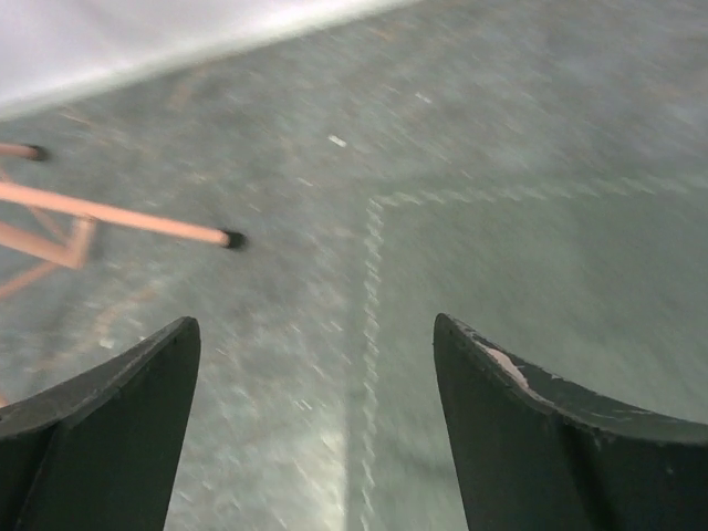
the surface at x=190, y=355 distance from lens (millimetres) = 134
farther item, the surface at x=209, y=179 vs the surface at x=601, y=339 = surface at x=209, y=179
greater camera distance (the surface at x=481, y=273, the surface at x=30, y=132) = surface at x=30, y=132
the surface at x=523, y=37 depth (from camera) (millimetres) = 490
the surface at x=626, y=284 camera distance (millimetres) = 418
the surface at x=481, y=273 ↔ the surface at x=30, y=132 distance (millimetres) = 575
